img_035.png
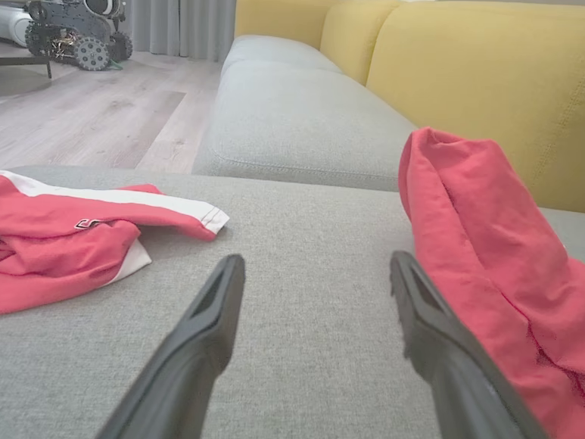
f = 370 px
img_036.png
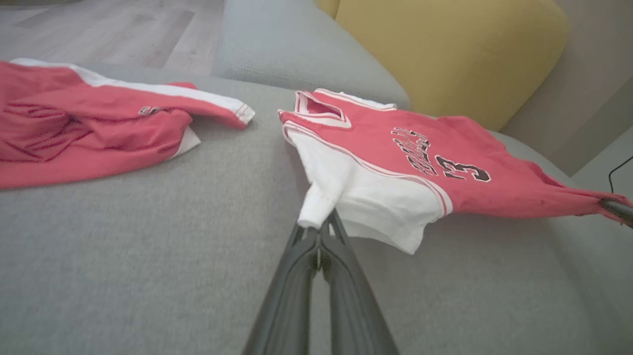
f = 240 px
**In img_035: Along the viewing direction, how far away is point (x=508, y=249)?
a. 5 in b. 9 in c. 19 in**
b

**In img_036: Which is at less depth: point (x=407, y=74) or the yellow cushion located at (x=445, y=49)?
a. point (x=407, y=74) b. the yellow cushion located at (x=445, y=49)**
b

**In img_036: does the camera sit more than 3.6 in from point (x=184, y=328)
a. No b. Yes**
b

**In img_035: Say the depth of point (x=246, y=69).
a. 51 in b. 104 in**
a

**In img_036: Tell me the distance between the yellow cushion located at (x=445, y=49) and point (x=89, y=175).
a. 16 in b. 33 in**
b

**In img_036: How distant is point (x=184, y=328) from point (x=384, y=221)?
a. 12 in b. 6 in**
b

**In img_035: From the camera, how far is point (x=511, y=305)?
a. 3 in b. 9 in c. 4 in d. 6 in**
b

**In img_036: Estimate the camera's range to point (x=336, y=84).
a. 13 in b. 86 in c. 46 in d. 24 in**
d

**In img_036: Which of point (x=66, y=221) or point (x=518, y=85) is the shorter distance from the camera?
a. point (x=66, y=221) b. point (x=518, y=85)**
a

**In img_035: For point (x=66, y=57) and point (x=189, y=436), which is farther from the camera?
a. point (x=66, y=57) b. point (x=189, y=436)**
a

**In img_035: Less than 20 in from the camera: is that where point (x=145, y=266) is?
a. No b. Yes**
b

